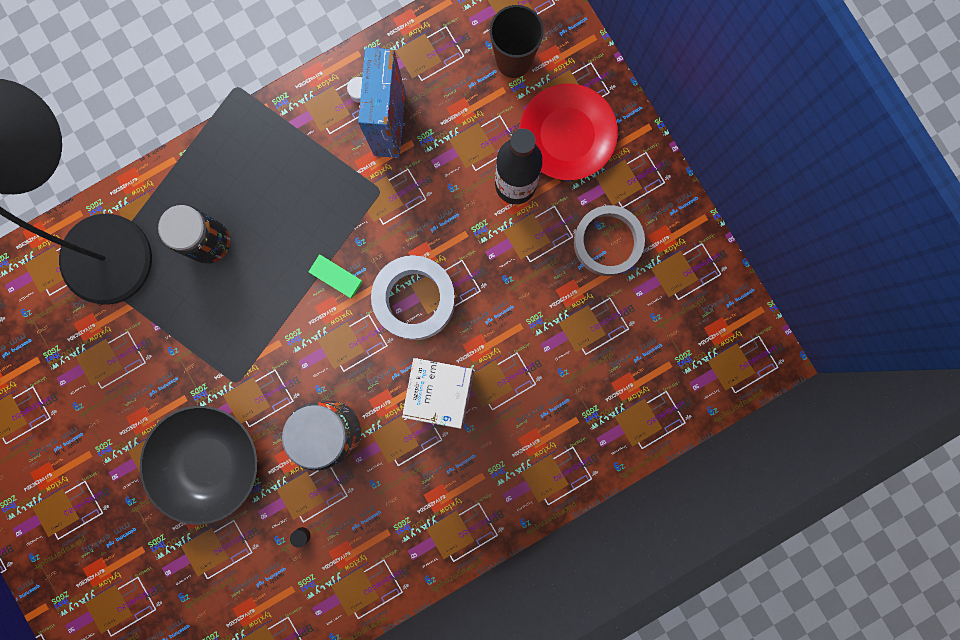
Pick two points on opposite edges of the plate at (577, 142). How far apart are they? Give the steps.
Real span ~ 14.1 cm
Endpoints: (549, 87), (593, 173)
Span in the image = sqrt((593 - 549)**2 + (173 - 87)**2) = 97 px
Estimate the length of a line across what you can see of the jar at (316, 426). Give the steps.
Real span ~ 8.4 cm
Endpoints: (306, 404), (335, 463)
Span in the image = sqrt((335 - 306)**2 + (463 - 404)**2) = 66 px
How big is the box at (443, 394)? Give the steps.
Real span ~ 7.2 cm
Endpoints: (408, 387), (468, 399)
Span in the image = sqrt((468 - 408)**2 + (399 - 387)**2) = 61 px
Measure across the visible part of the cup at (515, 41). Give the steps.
Real span ~ 6.9 cm
Endpoints: (491, 41), (540, 41)
Span in the image = 540 - 491 = 49 px
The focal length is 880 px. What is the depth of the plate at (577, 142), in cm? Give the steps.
Distance from the camera = focal length * real span / span in the image = 880 * 14.1 / 97 = 127.9 cm
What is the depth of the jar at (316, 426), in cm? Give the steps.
Distance from the camera = focal length * real span / span in the image = 880 * 8.4 / 66 = 112.0 cm
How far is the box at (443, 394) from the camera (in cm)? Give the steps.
Distance from the camera = focal length * real span / span in the image = 880 * 7.2 / 61 = 103.9 cm
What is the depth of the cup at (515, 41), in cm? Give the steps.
Distance from the camera = focal length * real span / span in the image = 880 * 6.9 / 49 = 123.9 cm
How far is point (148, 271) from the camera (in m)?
1.261
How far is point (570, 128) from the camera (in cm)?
128.2
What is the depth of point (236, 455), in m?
1.249
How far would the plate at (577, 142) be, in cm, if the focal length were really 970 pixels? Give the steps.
Distance from the camera = focal length * real span / span in the image = 970 * 14.1 / 97 = 141.0 cm
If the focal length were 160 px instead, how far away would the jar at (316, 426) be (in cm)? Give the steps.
Distance from the camera = focal length * real span / span in the image = 160 * 8.4 / 66 = 20.4 cm
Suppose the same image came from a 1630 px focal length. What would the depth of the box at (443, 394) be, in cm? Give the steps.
Distance from the camera = focal length * real span / span in the image = 1630 * 7.2 / 61 = 192.4 cm
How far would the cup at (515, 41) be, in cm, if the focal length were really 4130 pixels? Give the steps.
Distance from the camera = focal length * real span / span in the image = 4130 * 6.9 / 49 = 581.6 cm
